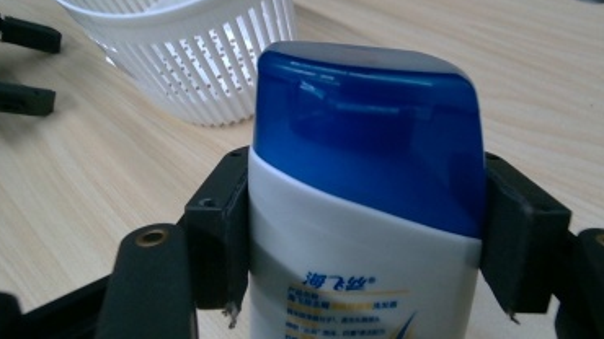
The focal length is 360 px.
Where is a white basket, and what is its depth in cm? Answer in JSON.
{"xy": [182, 8], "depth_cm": 17.1}
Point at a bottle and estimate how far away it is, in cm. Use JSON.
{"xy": [366, 176], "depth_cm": 6.8}
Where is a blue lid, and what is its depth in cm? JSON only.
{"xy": [369, 124], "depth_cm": 6.6}
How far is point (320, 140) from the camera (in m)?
0.068
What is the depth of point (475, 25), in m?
0.284
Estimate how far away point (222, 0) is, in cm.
17.8
